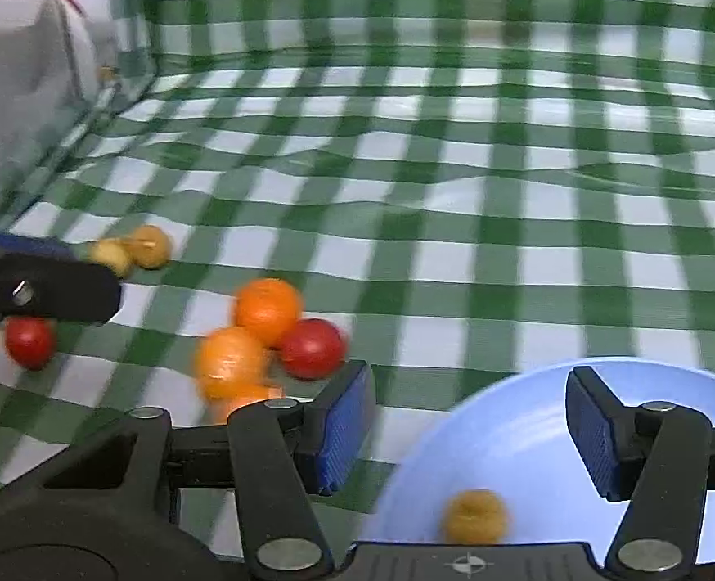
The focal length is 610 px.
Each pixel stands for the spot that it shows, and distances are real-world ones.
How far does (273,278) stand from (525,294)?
5.66 inches

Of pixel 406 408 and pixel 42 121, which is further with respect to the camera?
pixel 42 121

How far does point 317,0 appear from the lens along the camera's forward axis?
1.682 feet

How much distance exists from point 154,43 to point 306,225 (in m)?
0.32

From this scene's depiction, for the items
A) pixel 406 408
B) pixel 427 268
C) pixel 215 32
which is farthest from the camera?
pixel 215 32

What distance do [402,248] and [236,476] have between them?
0.949 ft

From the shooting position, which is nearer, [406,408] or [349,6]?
[406,408]

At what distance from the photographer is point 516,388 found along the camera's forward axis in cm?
25.3

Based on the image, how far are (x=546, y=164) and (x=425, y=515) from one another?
10.70 inches

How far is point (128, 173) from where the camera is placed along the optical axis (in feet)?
1.43

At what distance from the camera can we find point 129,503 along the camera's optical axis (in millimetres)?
70

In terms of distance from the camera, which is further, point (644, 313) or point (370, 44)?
point (370, 44)

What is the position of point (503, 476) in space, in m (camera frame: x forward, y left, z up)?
(0.243, -0.058, -0.079)

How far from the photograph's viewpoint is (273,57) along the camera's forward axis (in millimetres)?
551

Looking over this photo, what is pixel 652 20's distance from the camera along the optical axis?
45.1 centimetres

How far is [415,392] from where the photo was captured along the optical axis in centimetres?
29.1

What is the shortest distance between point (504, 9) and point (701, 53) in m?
0.19

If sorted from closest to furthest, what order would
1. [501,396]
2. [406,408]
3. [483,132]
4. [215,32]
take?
[501,396] → [406,408] → [483,132] → [215,32]

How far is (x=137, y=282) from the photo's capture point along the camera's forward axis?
360 mm

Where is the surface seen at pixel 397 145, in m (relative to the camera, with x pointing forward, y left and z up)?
(0.437, -0.028, 0.105)

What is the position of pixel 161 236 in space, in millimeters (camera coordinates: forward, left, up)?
(360, 120, 31)

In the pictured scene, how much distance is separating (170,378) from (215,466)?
0.23 meters

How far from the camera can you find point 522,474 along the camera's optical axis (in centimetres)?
24.3
